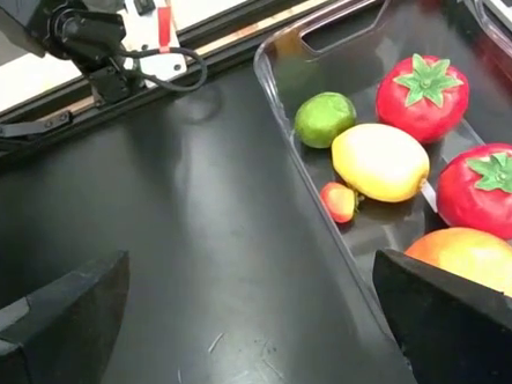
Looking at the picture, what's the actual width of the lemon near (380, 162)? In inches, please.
Approx. 2.9in
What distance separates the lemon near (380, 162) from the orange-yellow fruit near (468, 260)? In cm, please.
Approx. 9.5cm
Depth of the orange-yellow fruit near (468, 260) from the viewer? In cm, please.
Approx. 21.9cm
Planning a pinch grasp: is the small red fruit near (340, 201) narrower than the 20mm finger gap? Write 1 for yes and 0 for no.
0
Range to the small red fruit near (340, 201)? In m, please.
Approx. 0.302m
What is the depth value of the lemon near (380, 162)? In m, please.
Approx. 0.284m
